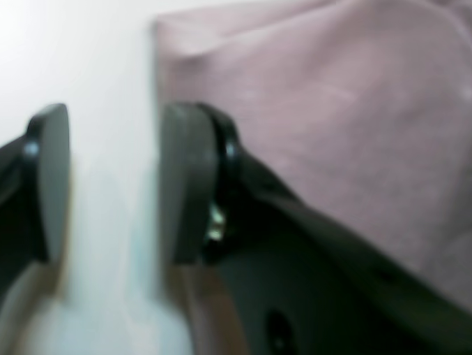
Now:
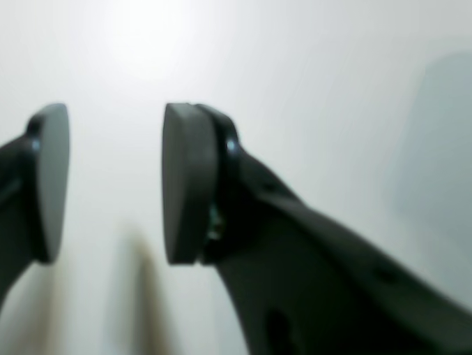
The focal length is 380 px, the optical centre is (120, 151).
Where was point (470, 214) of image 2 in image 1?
[112, 293]
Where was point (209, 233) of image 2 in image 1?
on the gripper
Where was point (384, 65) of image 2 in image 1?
out of view
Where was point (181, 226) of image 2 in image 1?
on the gripper
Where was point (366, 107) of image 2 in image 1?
out of view
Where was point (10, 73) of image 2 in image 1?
out of view
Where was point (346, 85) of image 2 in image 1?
out of view
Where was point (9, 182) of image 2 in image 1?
on the gripper
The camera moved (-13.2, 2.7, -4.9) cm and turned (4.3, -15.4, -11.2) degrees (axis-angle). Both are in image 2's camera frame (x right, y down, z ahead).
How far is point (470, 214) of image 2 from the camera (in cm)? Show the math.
Same point in image 1: (112, 293)
Lens distortion: too large to triangulate
Estimated depth ~ 16.1 cm
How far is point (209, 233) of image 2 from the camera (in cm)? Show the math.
Same point in image 1: it moves with the camera, so can't triangulate
Estimated depth ~ 9.1 cm
